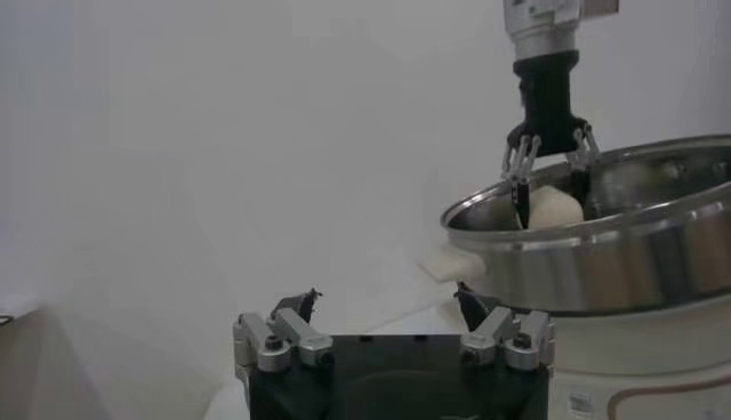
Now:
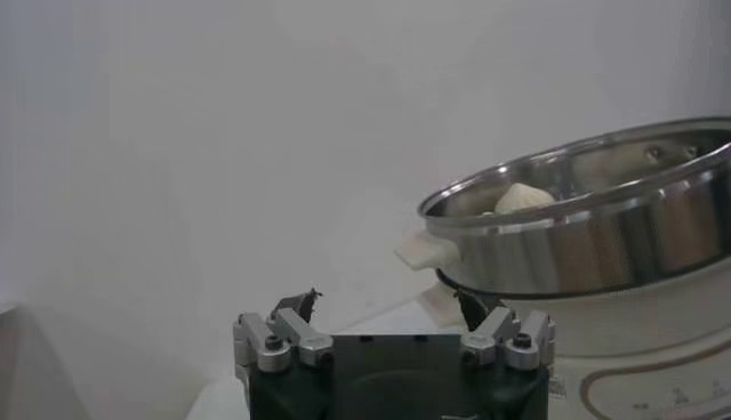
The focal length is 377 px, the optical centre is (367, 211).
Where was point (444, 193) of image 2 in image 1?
[466, 203]
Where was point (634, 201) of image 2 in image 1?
[664, 223]
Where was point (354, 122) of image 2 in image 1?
[373, 130]
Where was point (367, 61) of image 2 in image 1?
[386, 69]
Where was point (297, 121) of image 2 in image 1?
[316, 128]
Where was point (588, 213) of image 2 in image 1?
[616, 234]
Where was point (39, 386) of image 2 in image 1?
[62, 384]
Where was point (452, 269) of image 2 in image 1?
[477, 284]
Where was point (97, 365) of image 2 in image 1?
[118, 365]
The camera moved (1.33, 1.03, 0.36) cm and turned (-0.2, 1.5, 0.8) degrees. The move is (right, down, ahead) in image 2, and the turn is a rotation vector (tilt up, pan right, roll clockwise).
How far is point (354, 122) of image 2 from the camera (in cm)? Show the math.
Same point in image 1: (373, 130)
Lens distortion: small
With the camera's turn undone = (373, 130) rotated by (0.2, -1.5, -0.8) degrees = (362, 129)
Parallax in x = 362 - 354 = 8 px, too small to triangulate
Depth by eye ≈ 66.1 cm
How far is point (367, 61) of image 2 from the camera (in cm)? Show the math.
Same point in image 1: (386, 69)
Lens distortion: small
With the camera's turn undone = (386, 69) rotated by (0.2, -1.5, -0.8) degrees = (374, 67)
Parallax in x = 374 - 367 = 7 px, too small to triangulate
Depth by eye ≈ 65.0 cm
